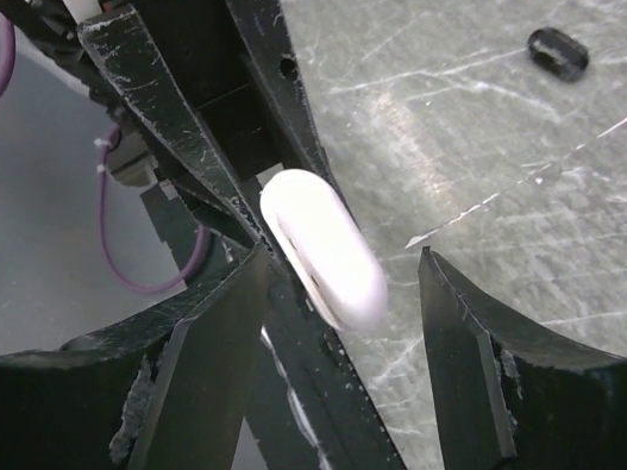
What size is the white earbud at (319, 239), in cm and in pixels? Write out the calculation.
Real span ≈ 6.8 cm
Edge pixels: (281, 171), (370, 327)
Span in the image = √((370 − 281)² + (327 − 171)²) = 180 px
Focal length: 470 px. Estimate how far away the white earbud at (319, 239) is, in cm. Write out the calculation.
Depth = focal length × real span / span in the image = 470 × 6.8 / 180 = 17.8 cm
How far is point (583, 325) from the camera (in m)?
0.439
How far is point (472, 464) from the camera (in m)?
0.081
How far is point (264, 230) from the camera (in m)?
0.181
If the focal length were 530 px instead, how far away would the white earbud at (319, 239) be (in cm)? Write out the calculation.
Depth = focal length × real span / span in the image = 530 × 6.8 / 180 = 20.0 cm
